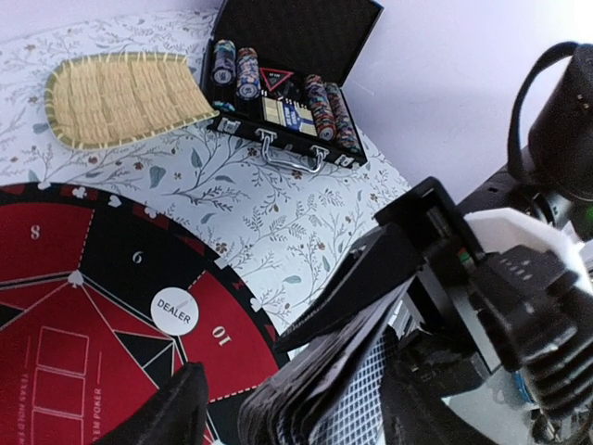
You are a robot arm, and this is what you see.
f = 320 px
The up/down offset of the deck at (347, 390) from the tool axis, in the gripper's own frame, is 0.9cm down.
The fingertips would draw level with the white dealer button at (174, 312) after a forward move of 15.0cm.
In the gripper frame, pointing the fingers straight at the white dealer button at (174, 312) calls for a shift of 11.5cm left and 11.4cm down.
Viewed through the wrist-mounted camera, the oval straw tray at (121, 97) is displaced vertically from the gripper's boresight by 7.9cm up.
